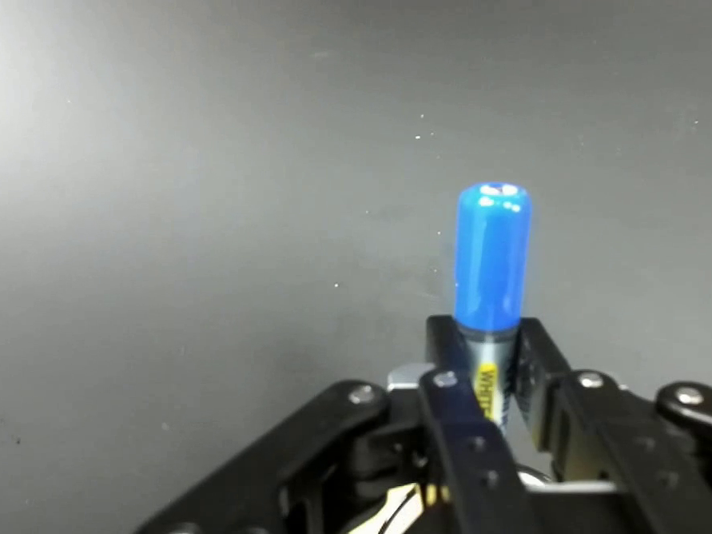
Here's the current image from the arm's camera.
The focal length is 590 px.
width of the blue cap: 0.7 inches.
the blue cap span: 1.6 inches.
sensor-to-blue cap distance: 5.8 inches.
